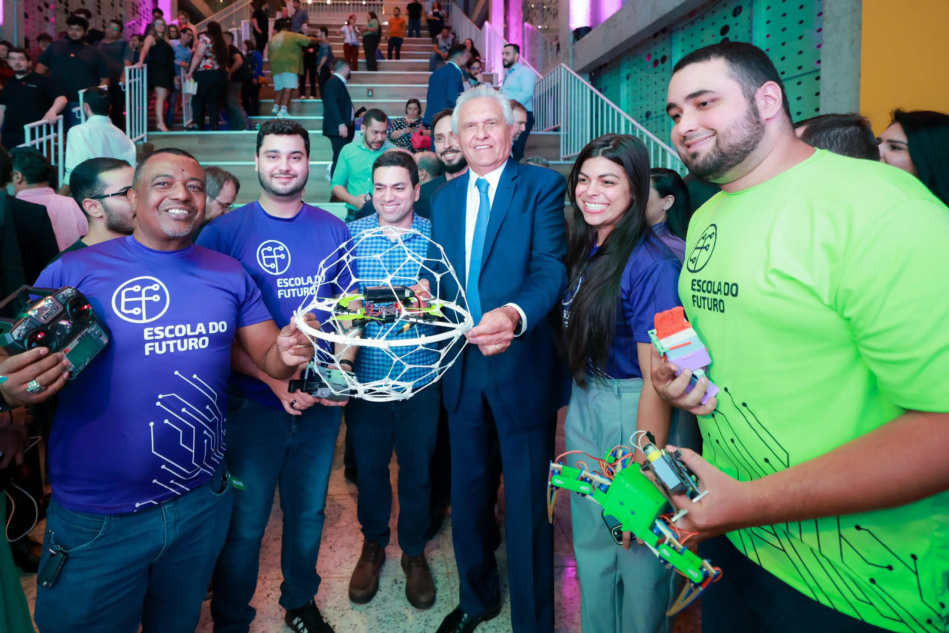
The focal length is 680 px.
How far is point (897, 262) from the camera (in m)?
1.03
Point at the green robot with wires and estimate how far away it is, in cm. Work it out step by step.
Position in the image: (642, 507)
Edges: (591, 455), (717, 579)
Size in pixels = √((717 − 591)² + (579 − 455)²) = 177 px
Physical size ≈ 29.8 cm
Depth = focal length × physical size ÷ size in pixels = 680 × 29.8 ÷ 177 = 114.5 cm
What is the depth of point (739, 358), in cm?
123.9
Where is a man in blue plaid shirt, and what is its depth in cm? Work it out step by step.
Position in the image: (406, 413)
Edges: (395, 151), (410, 603)
Size in pixels = √((410 − 395)² + (603 − 151)²) = 452 px
Physical size ≈ 158.4 cm
Depth = focal length × physical size ÷ size in pixels = 680 × 158.4 ÷ 452 = 238.3 cm
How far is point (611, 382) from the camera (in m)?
1.77
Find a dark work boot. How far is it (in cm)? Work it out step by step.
Position in the image: (366, 573)
Edges: (358, 603), (376, 543)
Size in pixels = √((376 − 358)² + (603 − 543)²) = 63 px
Physical size ≈ 22.0 cm
Depth = focal length × physical size ÷ size in pixels = 680 × 22.0 ÷ 63 = 237.5 cm
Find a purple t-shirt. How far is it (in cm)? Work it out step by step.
Position in the image: (148, 374)
Edges: (112, 513), (182, 249)
Size in pixels = √((182 − 112)² + (513 − 249)²) = 273 px
Physical size ≈ 62.3 cm
Depth = focal length × physical size ÷ size in pixels = 680 × 62.3 ÷ 273 = 155.2 cm
